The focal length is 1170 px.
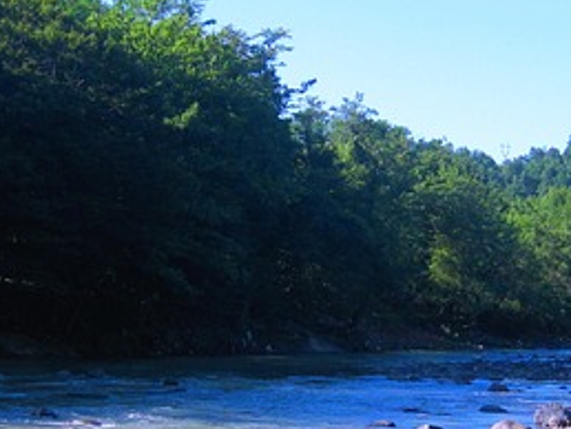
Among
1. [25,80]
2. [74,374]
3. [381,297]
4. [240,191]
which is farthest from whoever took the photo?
[381,297]

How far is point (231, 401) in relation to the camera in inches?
1132

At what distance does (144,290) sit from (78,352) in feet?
16.0

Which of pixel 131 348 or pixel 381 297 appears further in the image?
pixel 381 297

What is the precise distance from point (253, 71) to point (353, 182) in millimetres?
10827

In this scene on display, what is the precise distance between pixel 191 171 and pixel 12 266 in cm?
816

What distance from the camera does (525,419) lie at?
88.3 ft

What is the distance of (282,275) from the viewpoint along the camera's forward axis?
61.0m

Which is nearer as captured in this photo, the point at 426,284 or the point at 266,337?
the point at 266,337

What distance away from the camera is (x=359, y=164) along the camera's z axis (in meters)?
69.7

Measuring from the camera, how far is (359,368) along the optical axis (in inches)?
1767

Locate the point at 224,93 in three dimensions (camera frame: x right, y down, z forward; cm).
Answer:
(-258, -522, 5301)

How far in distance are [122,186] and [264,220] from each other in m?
10.9

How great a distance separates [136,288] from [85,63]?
31.1ft

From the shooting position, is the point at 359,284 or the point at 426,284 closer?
the point at 359,284

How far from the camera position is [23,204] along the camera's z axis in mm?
44023

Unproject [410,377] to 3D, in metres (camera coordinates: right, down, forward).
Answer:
(4.31, 5.63, 40.35)

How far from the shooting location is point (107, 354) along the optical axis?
156 feet

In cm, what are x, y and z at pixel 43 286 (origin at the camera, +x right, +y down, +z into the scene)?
(-937, 287, 4731)

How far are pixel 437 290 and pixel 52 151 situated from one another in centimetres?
3534

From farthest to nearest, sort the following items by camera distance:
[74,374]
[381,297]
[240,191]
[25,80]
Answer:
[381,297], [240,191], [25,80], [74,374]

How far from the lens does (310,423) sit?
24253 millimetres

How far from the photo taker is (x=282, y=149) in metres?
57.3
